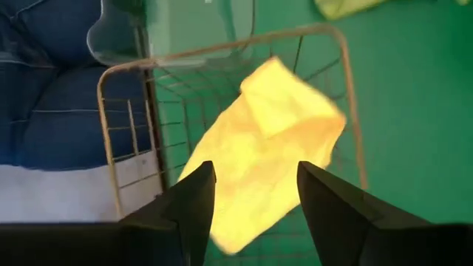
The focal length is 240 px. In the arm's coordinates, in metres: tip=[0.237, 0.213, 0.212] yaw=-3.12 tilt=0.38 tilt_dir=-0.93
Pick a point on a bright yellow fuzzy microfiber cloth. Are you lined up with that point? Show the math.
Bright yellow fuzzy microfiber cloth: pixel (278, 128)
Going straight down, the gripper lands at: (276, 145)
Gap right in the picture ≈ 0.002 m
Gap up in the picture ≈ 0.017 m
Picture right, in the arm's axes = (cos(yaw), sin(yaw)) = (cos(-3.12), sin(-3.12)) = (-1.000, -0.022)
Picture up, in the arm's axes = (-sin(yaw), cos(yaw)) = (0.022, -1.000)
Move = gap right · picture right + gap up · picture up = 0.002 · (-1.000, -0.022) + 0.017 · (0.022, -1.000) = (-0.002, -0.017) m
New position = tip + move = (0.237, 0.213) + (-0.002, -0.017) = (0.235, 0.196) m
Length of the move = √((-0.002)² + (-0.017)²) = 0.017 m
Lined up (within 0.02 m)? 0.017 < 0.02, so yes
